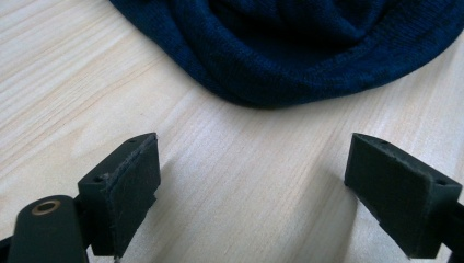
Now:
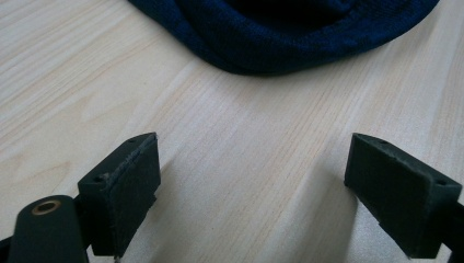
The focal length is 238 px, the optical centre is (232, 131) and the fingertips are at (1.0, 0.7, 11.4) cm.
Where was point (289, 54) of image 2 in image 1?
[300, 91]
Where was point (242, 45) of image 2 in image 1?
[247, 78]
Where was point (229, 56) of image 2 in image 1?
[233, 87]
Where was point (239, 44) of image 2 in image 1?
[243, 76]
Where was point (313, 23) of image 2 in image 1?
[324, 50]
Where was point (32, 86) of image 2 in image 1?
[20, 115]
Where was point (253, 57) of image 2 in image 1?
[259, 91]
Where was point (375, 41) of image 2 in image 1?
[394, 75]
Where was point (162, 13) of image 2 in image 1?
[161, 37]
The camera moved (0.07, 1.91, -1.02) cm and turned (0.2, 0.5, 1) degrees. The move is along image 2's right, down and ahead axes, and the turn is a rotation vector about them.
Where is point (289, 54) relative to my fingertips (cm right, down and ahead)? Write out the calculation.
Match in image 1: (300, 91)
Lens distortion: small
Without the rotation = (300, 91) rotated by (-0.2, -0.5, -1) degrees = (297, 91)
Disparity in y = 91 − 54 = 37 px
Pixels from centre = 91 − 131 = -40 px
Depth = (focal length × move down − pixels from centre × move ahead) / disparity = (238 × 1.91 − (-40) × (-1.02)) / 37 = (454.58 − 40.8) / 37 = 413.78 / 37 = 11.2 cm
Right of the camera = (x − centre x) × depth / focal length = (289 − 232) × 11.2 / 238 = 2.7 cm
Down from the camera = (y − centre y) × depth / focal length = (54 − 131) × 11.2 / 238 = -3.6 cm
From the fingertips = (right, down, depth) − fingertips = (2.7, -3.6, 11.2) − (1.0, 0.7, 11.4) = (1.7, -4.3, -0.2) cm
Would the fingertips close on that exact spot? no
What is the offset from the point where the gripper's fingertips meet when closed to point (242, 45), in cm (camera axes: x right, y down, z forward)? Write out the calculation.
Match in image 1: (247, 78)
Lens distortion: small
Without the rotation = (247, 78) rotated by (-0.2, -0.5, -1) degrees = (244, 79)
Disparity in y = 79 − 45 = 34 px
Pixels from centre = 79 − 131 = -52 px
Depth = (focal length × move down − pixels from centre × move ahead) / disparity = (238 × 1.91 − (-52) × (-1.02)) / 34 = (454.58 − 53.04) / 34 = 401.54 / 34 = 11.8 cm
Right of the camera = (x − centre x) × depth / focal length = (242 − 232) × 11.8 / 238 = 0.5 cm
Down from the camera = (y − centre y) × depth / focal length = (45 − 131) × 11.8 / 238 = -4.3 cm
From the fingertips = (right, down, depth) − fingertips = (0.5, -4.3, 11.8) − (1.0, 0.7, 11.4) = (-0.5, -5.0, 0.4) cm
Would the fingertips close on that exact spot? no
